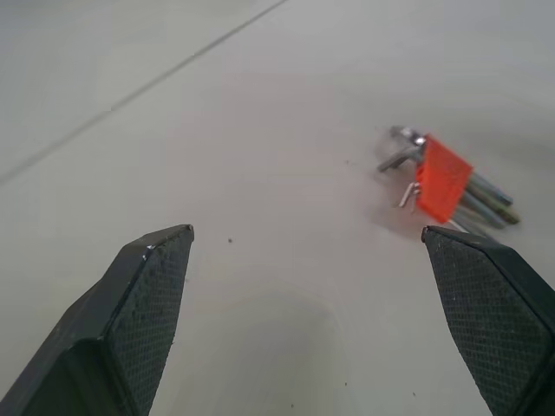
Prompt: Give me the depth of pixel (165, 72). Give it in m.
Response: Approximately 0.208 m

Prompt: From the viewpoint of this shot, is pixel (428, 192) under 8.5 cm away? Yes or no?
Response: No

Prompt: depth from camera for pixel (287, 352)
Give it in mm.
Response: Approximately 112 mm

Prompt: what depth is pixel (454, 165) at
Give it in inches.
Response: Approximately 6.3 in

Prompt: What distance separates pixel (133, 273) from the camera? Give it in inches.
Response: Approximately 2.6 in

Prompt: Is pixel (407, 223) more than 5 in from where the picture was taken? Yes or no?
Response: Yes

